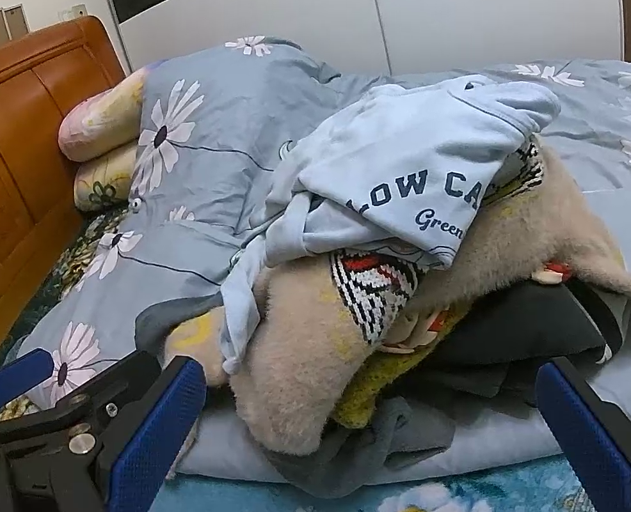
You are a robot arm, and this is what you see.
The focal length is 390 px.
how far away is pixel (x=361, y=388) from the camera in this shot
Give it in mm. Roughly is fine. 246
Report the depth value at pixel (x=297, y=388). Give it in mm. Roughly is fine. 209
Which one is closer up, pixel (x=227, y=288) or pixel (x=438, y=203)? pixel (x=438, y=203)
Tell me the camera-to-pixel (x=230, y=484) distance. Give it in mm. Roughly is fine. 360
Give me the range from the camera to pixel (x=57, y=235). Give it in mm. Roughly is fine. 940
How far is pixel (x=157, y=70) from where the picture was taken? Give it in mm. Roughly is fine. 820
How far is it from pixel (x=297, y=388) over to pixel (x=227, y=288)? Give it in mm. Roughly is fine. 121
